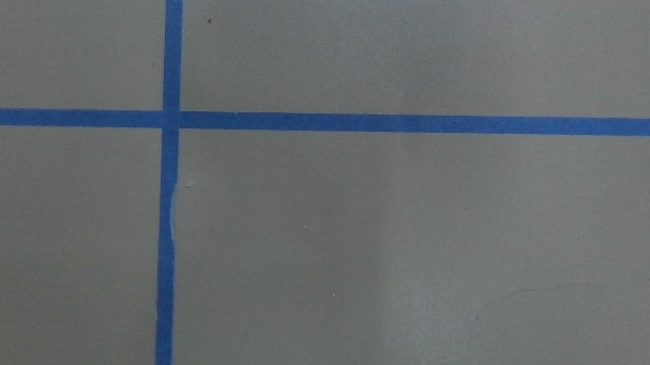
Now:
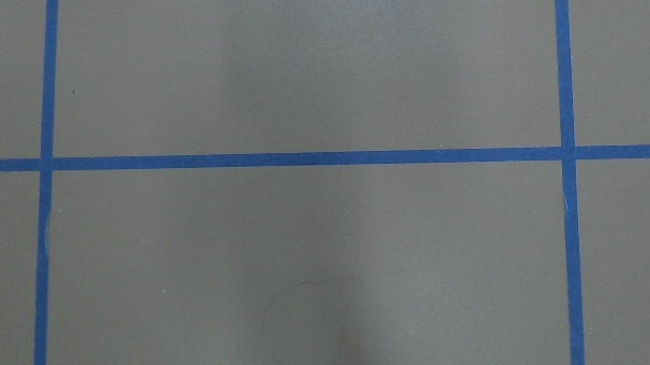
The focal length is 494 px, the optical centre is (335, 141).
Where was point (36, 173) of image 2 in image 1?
[157, 131]
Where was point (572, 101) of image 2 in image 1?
out of view
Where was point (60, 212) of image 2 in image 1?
[190, 185]
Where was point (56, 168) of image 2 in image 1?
[184, 125]
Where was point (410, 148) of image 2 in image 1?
out of view
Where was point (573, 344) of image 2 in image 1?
out of view
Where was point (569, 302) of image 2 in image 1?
out of view
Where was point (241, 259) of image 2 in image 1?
[438, 255]
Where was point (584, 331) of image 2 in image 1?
out of view
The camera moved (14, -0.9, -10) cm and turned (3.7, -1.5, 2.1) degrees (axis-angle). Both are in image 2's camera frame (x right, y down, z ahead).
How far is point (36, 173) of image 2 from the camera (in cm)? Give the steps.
In image 1: (157, 131)
Lens distortion: small
Corrected for the turn = (157, 131) rotated by (-3.7, 1.5, -2.1) degrees = (172, 169)
Disparity in x = 172 - 36 = 136 px
Pixels from centre = 172 - 335 = -163 px
Depth = (focal length · move right - pixels from centre · move ahead) / disparity = (494 · 14 - (-163) · (-10)) / 136 = (6916 - 1630) / 136 = 5286 / 136 = 38.9 cm
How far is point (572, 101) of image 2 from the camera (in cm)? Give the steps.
In image 1: out of view, so can't triangulate
Depth by eye ≈ 36.9 cm
